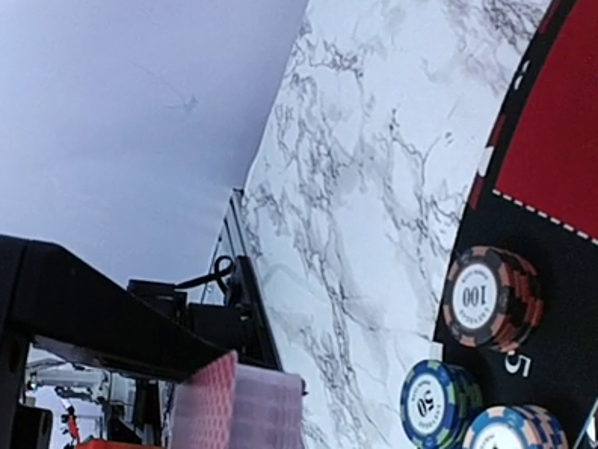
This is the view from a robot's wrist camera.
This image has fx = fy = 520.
quick q: point (352, 274) farther from cam than point (393, 418)?
Options: Yes | No
=> Yes
Is it the case that point (355, 138) is closer to the camera than point (188, 85)?
Options: Yes | No
=> Yes
For this image, determine the depth of point (326, 38).
Options: 74 cm | 44 cm | 122 cm | 203 cm
=> 44 cm
What depth does the camera see point (490, 343) at?
Options: 19 cm | 9 cm | 2 cm | 5 cm
=> 19 cm
How far is point (195, 173) from me, looking through this camera?
Options: 140 cm | 14 cm | 30 cm | 65 cm
=> 65 cm
Tell me the distance between point (490, 343) and point (195, 173).
Options: 28 cm | 51 cm | 15 cm | 8 cm
=> 51 cm
